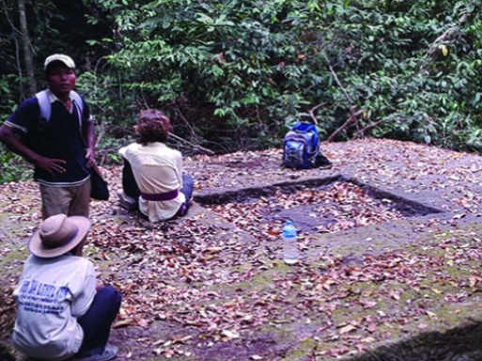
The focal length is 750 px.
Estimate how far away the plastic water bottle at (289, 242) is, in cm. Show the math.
Endpoints: (289, 219), (291, 264)
Physical size ≈ 35.0 cm
Size in pixels = √((291 − 289)² + (264 − 219)²) = 45 px
Depth = focal length × physical size ÷ size in pixels = 750 × 35.0 ÷ 45 = 583.3 cm
